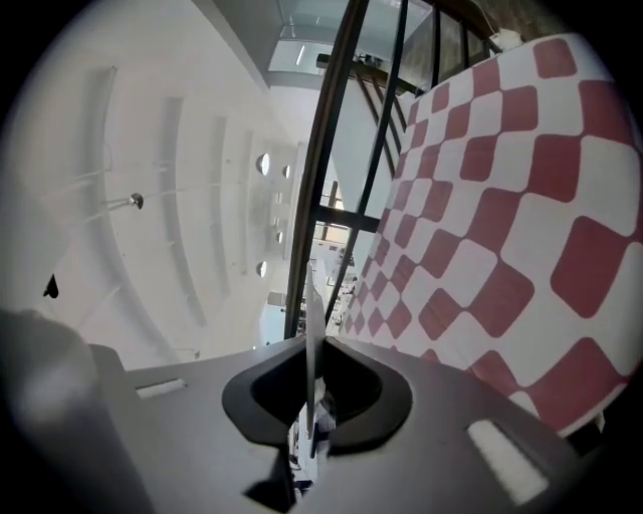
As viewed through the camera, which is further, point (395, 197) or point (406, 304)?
point (395, 197)

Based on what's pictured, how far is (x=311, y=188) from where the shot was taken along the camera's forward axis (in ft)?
1.635

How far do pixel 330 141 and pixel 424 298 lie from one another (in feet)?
1.750

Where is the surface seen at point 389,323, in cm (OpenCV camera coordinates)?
(17.0, 16.3, 35.3)

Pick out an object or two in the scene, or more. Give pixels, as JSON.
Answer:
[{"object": "table", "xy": [502, 202]}, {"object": "plate", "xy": [308, 296]}]

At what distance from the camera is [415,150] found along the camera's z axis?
31.6cm

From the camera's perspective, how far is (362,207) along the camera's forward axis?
1.819 feet

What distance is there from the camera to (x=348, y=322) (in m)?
0.636

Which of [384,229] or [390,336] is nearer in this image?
[390,336]

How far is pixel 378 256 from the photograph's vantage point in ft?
1.554

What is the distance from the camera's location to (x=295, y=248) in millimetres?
605

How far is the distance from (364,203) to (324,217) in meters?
0.163

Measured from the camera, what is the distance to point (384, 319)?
38.0 cm

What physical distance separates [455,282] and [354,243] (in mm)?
443

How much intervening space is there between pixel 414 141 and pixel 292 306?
0.818m

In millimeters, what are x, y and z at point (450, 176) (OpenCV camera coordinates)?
(240, -157, 214)

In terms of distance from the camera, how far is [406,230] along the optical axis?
0.346 meters

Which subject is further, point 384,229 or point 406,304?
point 384,229
